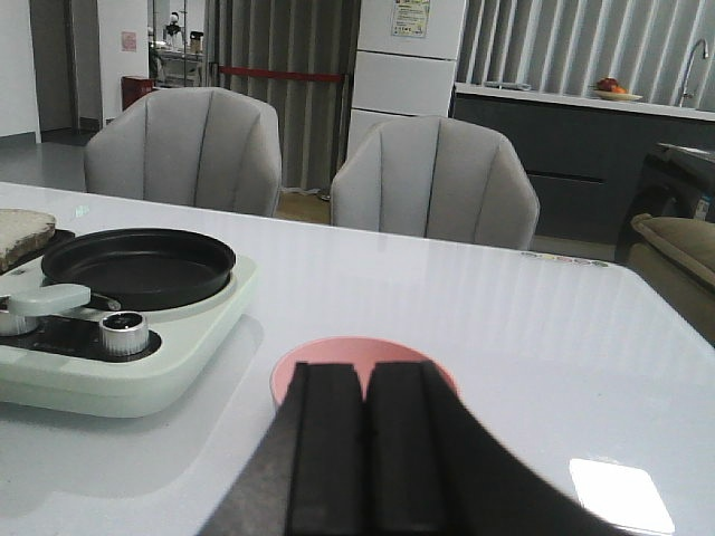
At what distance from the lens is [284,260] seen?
75.2 centimetres

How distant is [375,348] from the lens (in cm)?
43.9

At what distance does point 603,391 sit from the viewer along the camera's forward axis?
52.1 cm

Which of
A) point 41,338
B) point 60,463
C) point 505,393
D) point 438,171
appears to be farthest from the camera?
point 438,171

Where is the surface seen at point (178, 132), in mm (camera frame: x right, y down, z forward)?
(-444, -309, 1392)

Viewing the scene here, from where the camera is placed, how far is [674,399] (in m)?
0.520

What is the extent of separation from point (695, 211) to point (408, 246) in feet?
4.150

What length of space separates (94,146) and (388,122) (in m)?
0.698

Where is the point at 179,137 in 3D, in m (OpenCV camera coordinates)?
(-0.442, -0.296, 1.394)

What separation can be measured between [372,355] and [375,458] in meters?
0.356

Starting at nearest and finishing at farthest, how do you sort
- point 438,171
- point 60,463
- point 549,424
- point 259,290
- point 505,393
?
point 60,463 → point 549,424 → point 505,393 → point 259,290 → point 438,171

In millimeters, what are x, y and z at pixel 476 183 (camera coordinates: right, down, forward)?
(289, -170, 1308)

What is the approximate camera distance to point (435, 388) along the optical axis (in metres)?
0.101

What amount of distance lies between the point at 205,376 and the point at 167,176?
103.9cm

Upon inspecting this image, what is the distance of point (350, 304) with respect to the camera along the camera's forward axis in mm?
644

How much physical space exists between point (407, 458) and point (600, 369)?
0.540m

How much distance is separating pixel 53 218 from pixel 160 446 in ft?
1.074

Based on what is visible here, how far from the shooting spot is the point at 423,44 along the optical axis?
121.28 inches

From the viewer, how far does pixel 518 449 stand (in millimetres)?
426

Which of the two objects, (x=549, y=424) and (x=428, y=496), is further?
(x=549, y=424)

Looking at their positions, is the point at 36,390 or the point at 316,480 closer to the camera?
the point at 316,480

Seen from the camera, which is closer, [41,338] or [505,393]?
[41,338]

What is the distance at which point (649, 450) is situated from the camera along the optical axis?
17.40 inches
